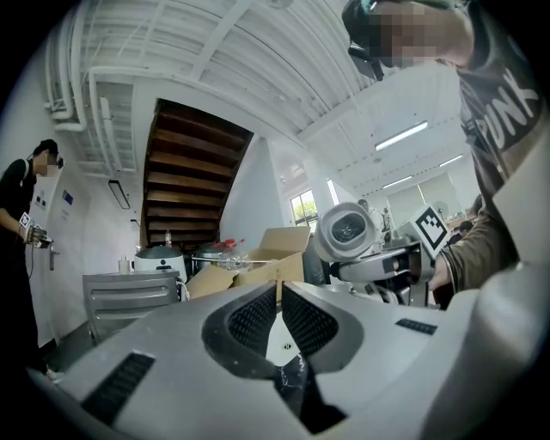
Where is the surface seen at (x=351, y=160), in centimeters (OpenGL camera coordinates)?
(194.2, 154.3, -296.0)

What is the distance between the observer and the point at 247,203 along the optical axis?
1.878 meters

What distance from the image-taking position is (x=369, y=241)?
142 mm

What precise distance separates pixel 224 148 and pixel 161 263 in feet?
5.464

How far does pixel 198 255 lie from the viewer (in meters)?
1.493

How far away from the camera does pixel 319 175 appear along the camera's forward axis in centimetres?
206.3

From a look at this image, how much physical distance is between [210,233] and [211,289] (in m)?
2.240

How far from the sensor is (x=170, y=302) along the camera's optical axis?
1.551ft

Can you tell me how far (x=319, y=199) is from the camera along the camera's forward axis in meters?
2.056

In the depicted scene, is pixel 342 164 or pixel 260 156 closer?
pixel 260 156

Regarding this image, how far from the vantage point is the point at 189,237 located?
2254 mm

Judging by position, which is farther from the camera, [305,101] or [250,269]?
[305,101]

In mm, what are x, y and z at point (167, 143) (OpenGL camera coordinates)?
(-1326, 922, -1157)

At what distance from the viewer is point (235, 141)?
5.379ft

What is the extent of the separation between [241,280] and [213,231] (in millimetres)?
2161

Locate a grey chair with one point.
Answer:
(129, 296)

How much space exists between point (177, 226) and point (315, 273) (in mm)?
2360

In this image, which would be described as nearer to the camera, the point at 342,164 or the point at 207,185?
the point at 207,185
